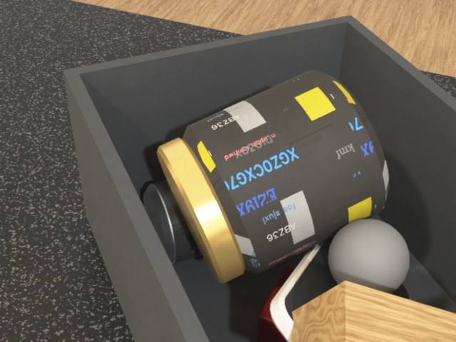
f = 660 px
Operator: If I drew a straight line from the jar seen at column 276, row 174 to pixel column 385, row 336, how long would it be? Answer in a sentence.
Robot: That's roughly 9.4 cm.
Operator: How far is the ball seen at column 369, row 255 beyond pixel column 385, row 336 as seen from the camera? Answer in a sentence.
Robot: The gap is 6.2 cm.
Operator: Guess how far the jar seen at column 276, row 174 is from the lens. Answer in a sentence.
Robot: The camera is 30.8 cm from the jar seen at column 276, row 174.
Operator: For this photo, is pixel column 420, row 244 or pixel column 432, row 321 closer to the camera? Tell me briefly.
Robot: Pixel column 432, row 321, it seems.
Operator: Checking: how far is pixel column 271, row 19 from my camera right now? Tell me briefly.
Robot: Looks like 246.1 cm.
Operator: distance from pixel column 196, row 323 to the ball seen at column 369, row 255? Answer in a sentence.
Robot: It comes to 10.0 cm.
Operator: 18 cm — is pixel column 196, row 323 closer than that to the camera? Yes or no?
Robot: no
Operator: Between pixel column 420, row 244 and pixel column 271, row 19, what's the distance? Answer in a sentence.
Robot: The distance is about 212.4 cm.
